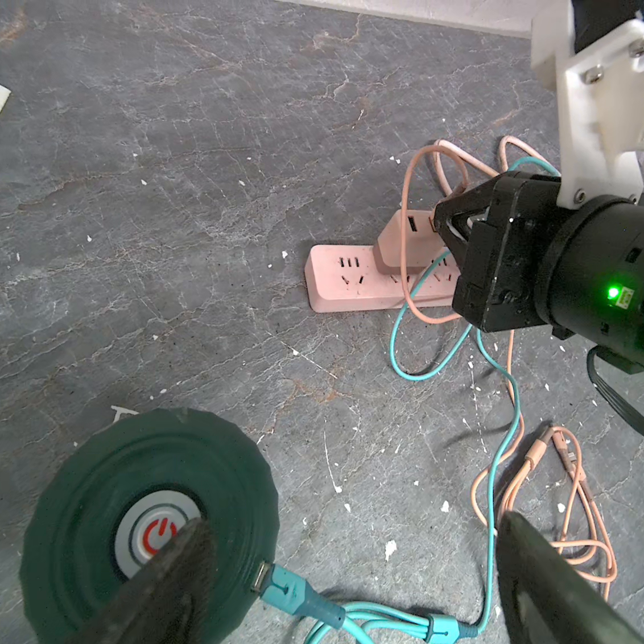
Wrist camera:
- the dark green grinder at column 147, row 531 distance from viewpoint: 0.123 meters
- lateral move to align with the dark green grinder at column 147, row 531: left by 0.067 meters
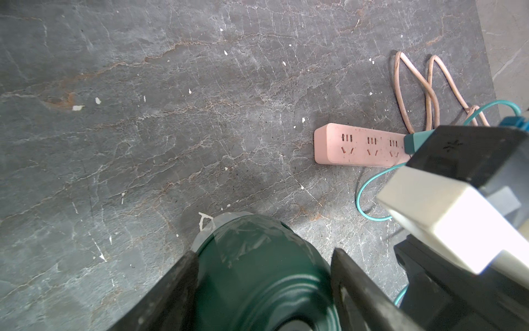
- the pink power strip at column 357, row 146 distance from viewpoint: 0.224 meters
- lateral move to align with the pink power strip at column 357, row 146: right by 0.114 meters
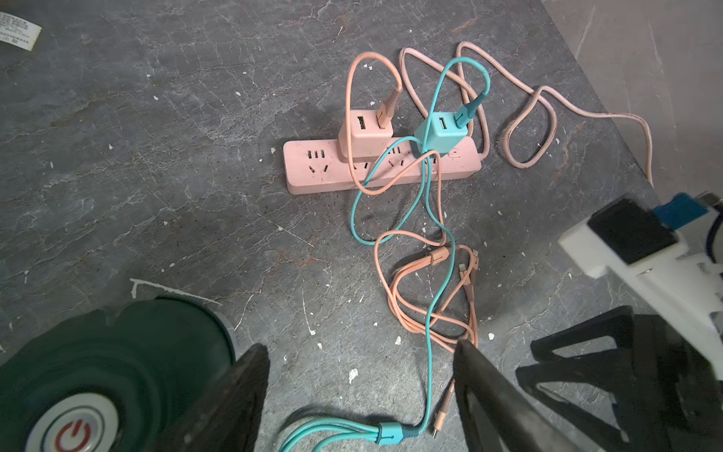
- the red power symbol at column 74, row 432 distance from viewpoint: 0.092 meters
- lateral move to align with the red power symbol at column 74, row 432: left by 0.104 meters
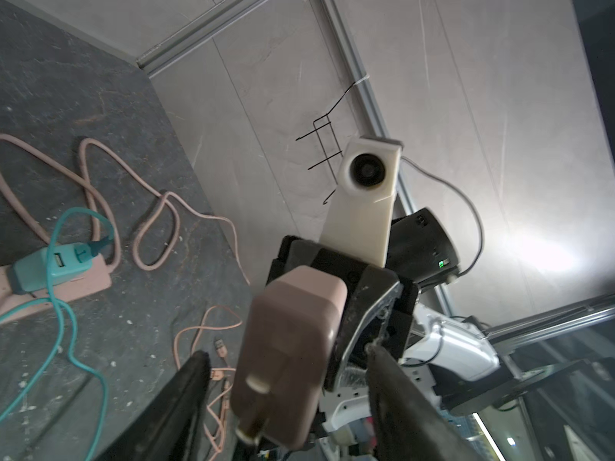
- the teal charger at column 56, row 268 distance from viewpoint: 0.219 meters
- lateral move to align with the teal charger at column 56, row 268: left by 0.196 meters
